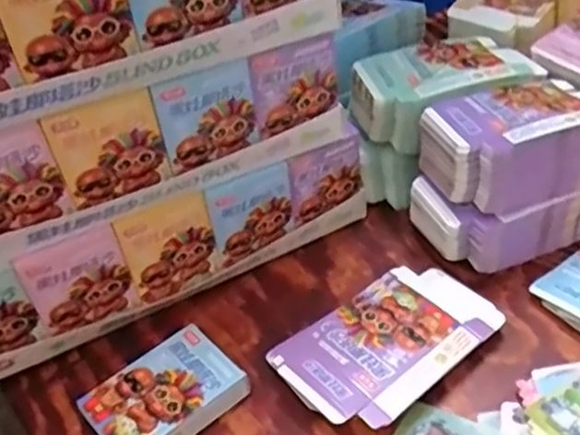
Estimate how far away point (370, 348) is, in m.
0.48
